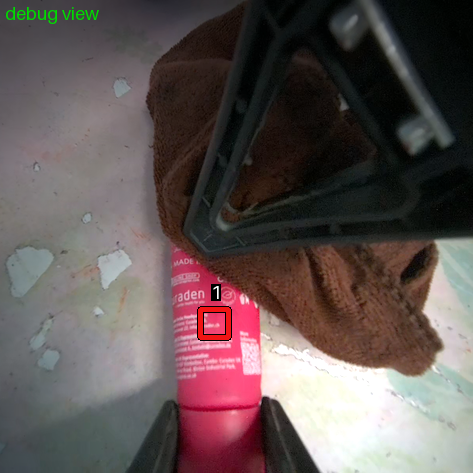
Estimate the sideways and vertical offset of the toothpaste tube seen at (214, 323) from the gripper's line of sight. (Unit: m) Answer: 0.002 metres to the left, 0.028 metres up.
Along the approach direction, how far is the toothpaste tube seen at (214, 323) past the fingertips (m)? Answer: Around 0.007 metres.
